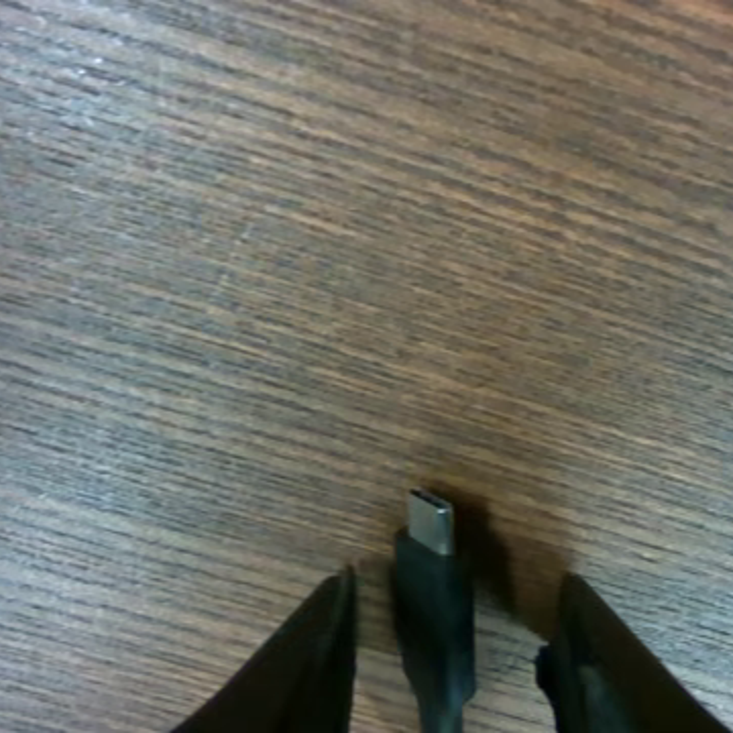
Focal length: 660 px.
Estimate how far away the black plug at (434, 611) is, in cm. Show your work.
Actual span ≈ 1.1 cm
Opposite edges: (396, 612), (473, 610)
Span in the image = sqrt((473 - 396)^2 + (612 - 610)^2) = 77 px
Depth = focal length * actual span / span in the image = 660 * 1.1 / 77 = 9.4 cm
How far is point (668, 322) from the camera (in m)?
0.085
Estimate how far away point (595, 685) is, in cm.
6.8
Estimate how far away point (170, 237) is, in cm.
8.3
